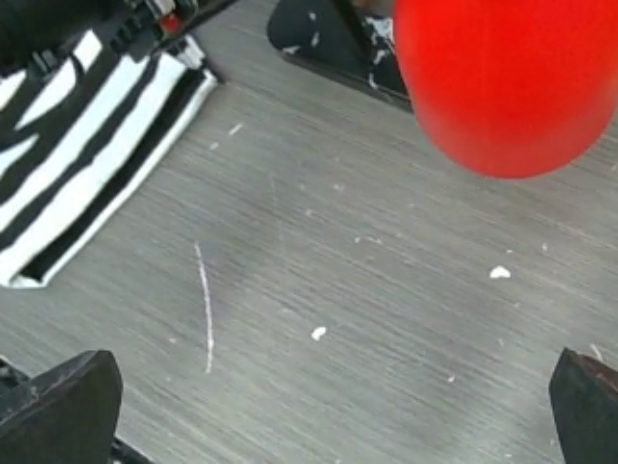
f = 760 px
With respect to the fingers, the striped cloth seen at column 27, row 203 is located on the left.
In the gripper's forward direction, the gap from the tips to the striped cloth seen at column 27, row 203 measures 26.6 cm.
